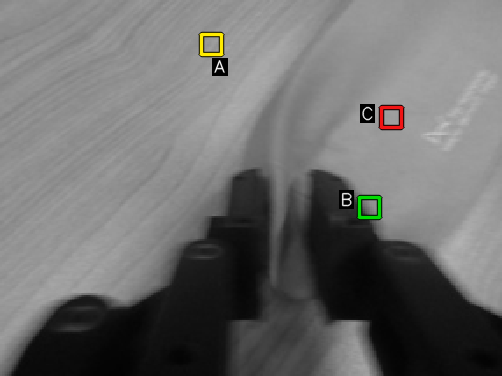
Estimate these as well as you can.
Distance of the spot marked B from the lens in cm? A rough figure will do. Approx. 10 centimetres.
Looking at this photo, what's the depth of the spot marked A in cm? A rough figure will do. Approx. 14 centimetres.
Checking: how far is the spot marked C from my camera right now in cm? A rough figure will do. Approx. 11 centimetres.
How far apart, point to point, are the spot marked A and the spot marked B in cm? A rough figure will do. Approx. 10 centimetres.
